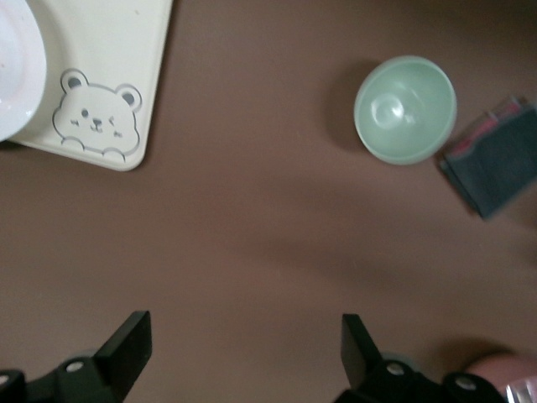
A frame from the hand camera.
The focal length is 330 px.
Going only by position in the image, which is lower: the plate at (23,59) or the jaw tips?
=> the jaw tips
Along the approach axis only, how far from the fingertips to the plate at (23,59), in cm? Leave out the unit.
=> 26.6
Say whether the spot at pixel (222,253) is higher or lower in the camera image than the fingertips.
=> higher
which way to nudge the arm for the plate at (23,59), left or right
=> left
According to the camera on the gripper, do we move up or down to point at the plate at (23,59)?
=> up
